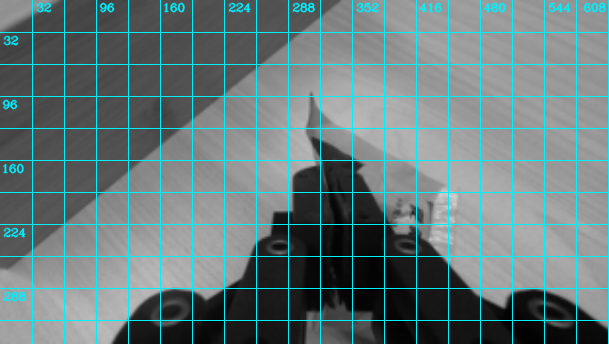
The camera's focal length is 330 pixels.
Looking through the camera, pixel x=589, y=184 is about fourteen centimetres away.
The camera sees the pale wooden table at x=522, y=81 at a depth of seventeen centimetres.
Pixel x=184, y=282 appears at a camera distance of twelve centimetres.
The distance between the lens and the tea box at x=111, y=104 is twelve centimetres.
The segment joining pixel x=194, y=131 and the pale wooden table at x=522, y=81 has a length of seventeen centimetres.
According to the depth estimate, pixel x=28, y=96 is nine centimetres from the camera.
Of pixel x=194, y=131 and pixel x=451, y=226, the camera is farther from pixel x=194, y=131.
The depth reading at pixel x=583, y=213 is fourteen centimetres.
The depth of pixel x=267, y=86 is seventeen centimetres.
